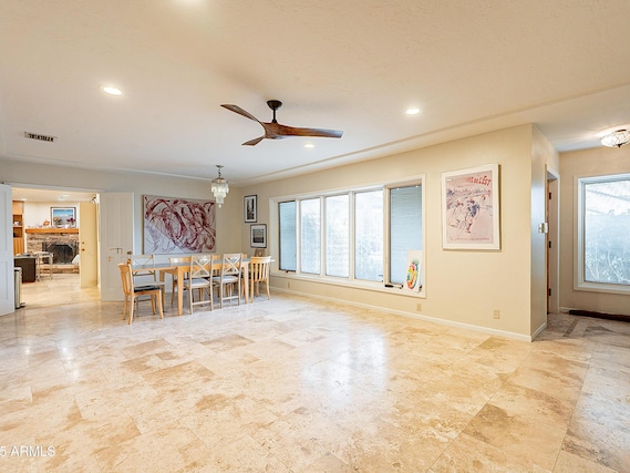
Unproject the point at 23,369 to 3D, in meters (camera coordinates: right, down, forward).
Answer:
(-2.66, 1.22, 3.06)

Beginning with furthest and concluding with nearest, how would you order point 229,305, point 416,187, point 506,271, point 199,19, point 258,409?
point 229,305 → point 416,187 → point 506,271 → point 258,409 → point 199,19

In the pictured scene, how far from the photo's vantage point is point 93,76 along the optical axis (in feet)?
8.74

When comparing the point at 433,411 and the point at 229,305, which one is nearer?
the point at 433,411

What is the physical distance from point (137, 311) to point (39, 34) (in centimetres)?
424

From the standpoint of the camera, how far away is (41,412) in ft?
7.56

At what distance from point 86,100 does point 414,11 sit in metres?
3.01

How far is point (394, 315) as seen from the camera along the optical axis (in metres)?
4.81

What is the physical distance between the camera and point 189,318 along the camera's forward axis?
16.0 feet

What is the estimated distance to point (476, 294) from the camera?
12.8ft

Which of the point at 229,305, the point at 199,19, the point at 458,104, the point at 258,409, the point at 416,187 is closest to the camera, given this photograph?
the point at 199,19

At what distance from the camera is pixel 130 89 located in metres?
2.88

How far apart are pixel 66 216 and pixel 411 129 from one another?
12.6m

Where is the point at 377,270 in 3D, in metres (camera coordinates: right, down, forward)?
(1.07, 0.59, 5.39)

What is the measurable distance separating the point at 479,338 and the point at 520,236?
1275 mm

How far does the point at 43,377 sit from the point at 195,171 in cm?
438

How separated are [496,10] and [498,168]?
2261 millimetres

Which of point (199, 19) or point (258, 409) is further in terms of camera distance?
point (258, 409)

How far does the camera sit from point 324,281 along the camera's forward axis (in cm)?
606

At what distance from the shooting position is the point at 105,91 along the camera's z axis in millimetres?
2916

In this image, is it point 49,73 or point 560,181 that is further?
point 560,181

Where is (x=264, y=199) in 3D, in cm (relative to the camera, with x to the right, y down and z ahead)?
(-116, -85, 747)

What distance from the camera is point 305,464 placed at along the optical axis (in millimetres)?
1716
